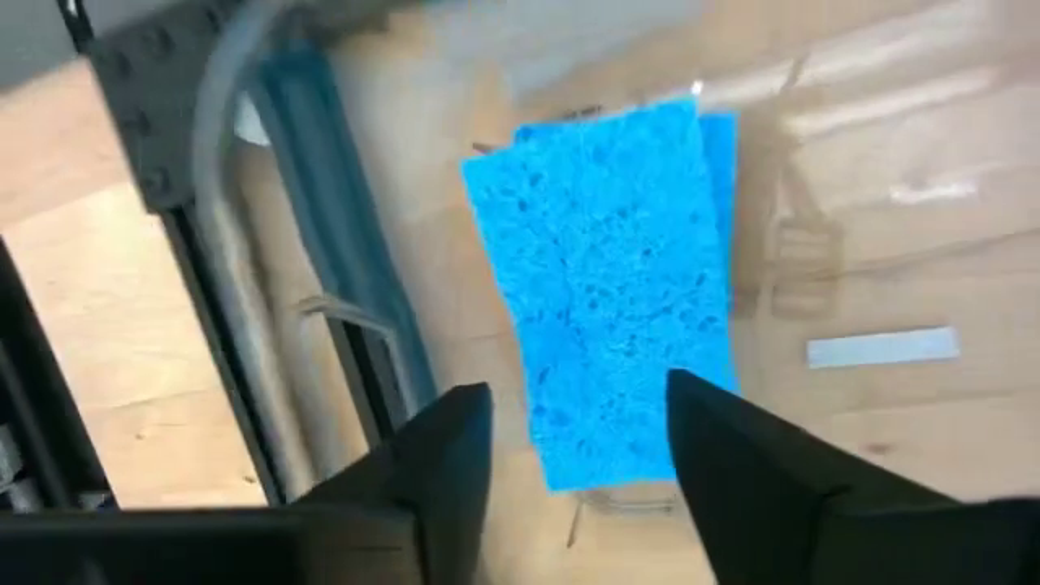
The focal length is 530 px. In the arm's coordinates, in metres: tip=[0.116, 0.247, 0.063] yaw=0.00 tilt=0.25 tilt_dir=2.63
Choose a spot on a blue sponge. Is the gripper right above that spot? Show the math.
Blue sponge: at (610, 285)
Spot straight below the gripper: (592, 336)
Gap right in the image ≈ 0.004 m
Gap up in the image ≈ 0.015 m
Image right, in the arm's axes = (cos(yaw), sin(yaw)) = (cos(0.00), sin(0.00)) = (1.000, 0.000)
Image up, in the arm's axes = (-sin(yaw), cos(yaw)) = (0.000, 1.000)
Move = gap right × image right + gap up × image up = 0.004 × (1.000, 0.000) + 0.015 × (0.000, 1.000) = (0.004, 0.015) m
New position = tip + move = (0.116, 0.247) + (0.004, 0.015) = (0.120, 0.262) m
Length of the move = √(0.004² + 0.015²) = 0.016 m
Lined up (within 0.02 m)? 0.016 < 0.02, so yes
